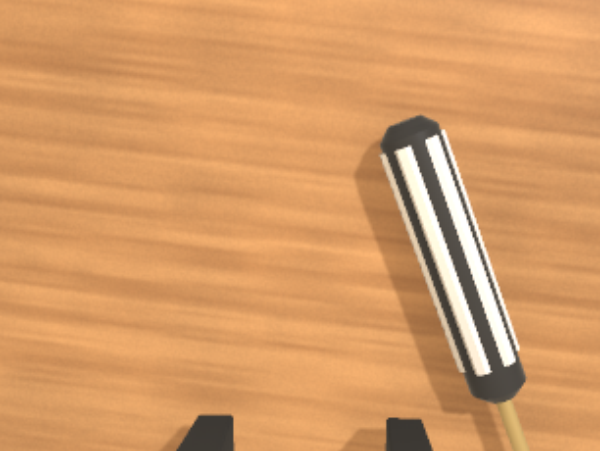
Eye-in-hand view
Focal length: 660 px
In terms of depth, which comes first from the camera: the screwdriver located at 459,275 or the spot at pixel 2,363?
Answer: the screwdriver located at 459,275
Estimate depth: the spot at pixel 548,185. Give it in millimetres. Roughly is fine.
Answer: 157 millimeters
Give me the range from the camera to the spot at pixel 218,150. Give it in millimetres. Roughly is fine.
Answer: 163 millimeters
From this vantage point, how far off is the spot at pixel 100,77? Give it in millimetres. Roughly is fine.
Answer: 162 millimeters
